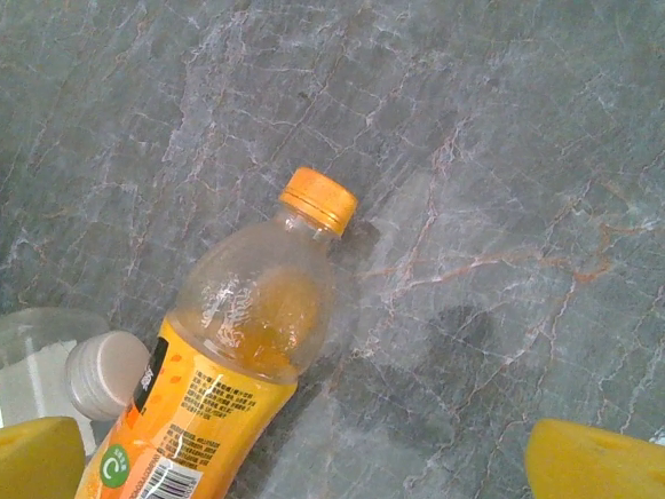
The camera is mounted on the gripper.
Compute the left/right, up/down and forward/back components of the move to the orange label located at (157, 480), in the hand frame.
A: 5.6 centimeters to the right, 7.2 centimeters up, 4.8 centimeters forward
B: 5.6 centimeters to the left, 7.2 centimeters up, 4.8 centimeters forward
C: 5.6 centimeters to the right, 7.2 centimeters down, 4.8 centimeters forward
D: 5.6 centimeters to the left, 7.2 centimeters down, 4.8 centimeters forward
D
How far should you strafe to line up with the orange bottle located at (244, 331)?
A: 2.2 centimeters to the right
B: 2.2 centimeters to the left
B
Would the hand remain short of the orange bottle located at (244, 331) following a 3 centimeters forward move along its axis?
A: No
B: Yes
B
